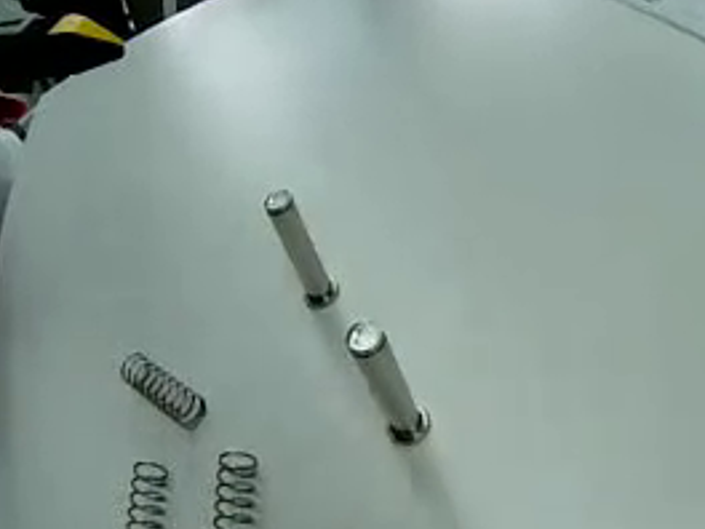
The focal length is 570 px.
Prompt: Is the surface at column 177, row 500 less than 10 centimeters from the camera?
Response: No

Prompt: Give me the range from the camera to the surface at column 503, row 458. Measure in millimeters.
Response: Roughly 188 millimeters.

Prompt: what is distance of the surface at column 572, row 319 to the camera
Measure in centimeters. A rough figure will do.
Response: Its depth is about 22 centimeters.

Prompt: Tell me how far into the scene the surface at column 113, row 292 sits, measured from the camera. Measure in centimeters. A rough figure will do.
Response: Approximately 32 centimeters.

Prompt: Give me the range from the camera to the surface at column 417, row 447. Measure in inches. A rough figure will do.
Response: Estimated at 8 inches.

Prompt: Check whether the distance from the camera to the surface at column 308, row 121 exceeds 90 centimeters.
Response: No

